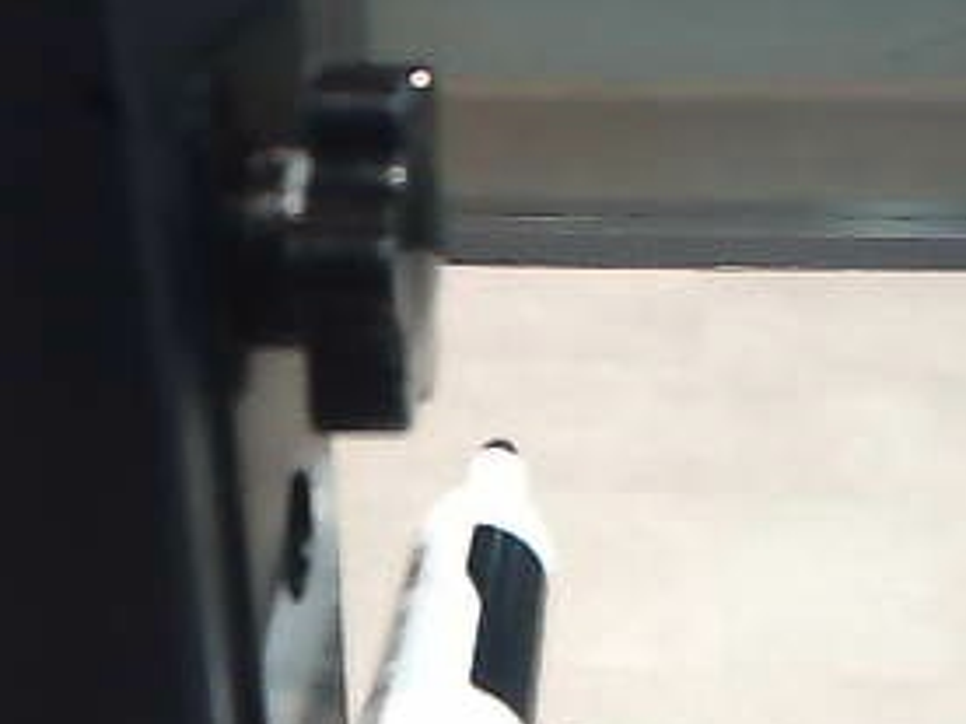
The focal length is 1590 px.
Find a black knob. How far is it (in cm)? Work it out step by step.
Pixel: (344, 204)
Edges: (343, 64), (343, 428)
Span in pixels = 428 - 64 = 364 px
Real span ≈ 2.3 cm
Distance from the camera = focal length · real span / span in pixels = 1590 · 2.3 / 364 = 10.0 cm
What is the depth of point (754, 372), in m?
1.945
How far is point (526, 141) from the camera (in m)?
2.186
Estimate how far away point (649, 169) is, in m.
2.189
